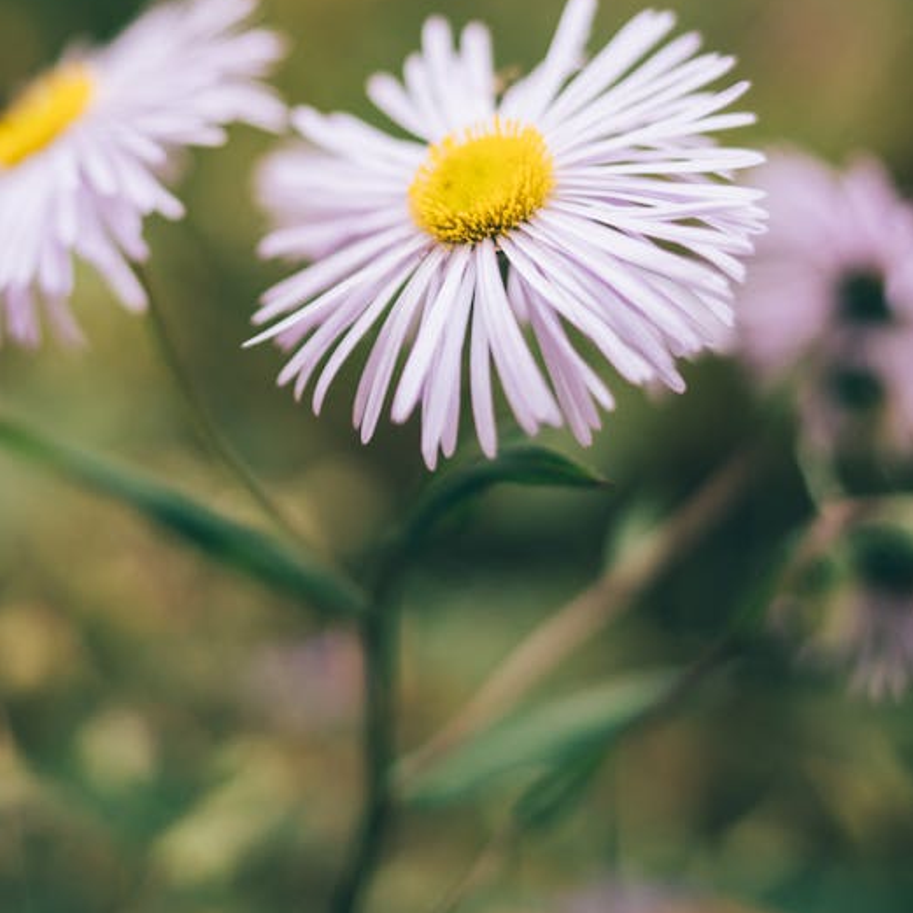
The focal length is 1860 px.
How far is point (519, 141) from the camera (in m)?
0.141
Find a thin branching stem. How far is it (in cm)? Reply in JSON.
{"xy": [358, 850], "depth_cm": 15.1}
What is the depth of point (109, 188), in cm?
15.0
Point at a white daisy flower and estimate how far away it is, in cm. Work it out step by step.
Position in the image: (510, 228)
Edge pixels: (251, 340), (749, 120)
Size in pixels = sqrt((749 - 251)^2 + (340 - 120)^2) = 544 px
Actual size: about 4.0 cm
Depth = focal length * actual size / size in pixels = 1860 * 4.0 / 544 = 13.7 cm
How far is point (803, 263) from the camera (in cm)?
17.8
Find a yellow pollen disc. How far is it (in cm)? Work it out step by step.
Position in the image: (482, 183)
Edge pixels: (412, 216), (549, 151)
Size in pixels = sqrt((549 - 412)^2 + (216 - 151)^2) = 152 px
Actual size: about 1.1 cm
Depth = focal length * actual size / size in pixels = 1860 * 1.1 / 152 = 13.5 cm
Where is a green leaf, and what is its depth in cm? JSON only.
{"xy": [183, 517], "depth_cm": 15.0}
